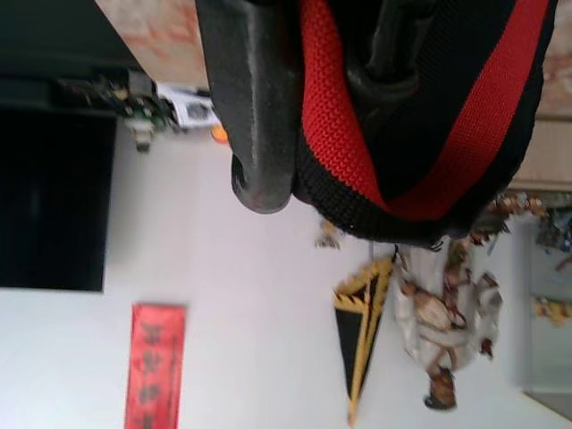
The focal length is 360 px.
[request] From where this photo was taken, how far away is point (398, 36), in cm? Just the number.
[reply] 7
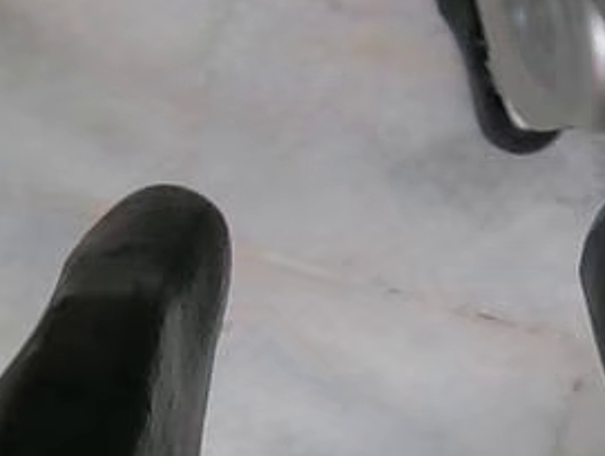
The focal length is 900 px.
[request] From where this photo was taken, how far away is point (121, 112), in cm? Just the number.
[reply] 60
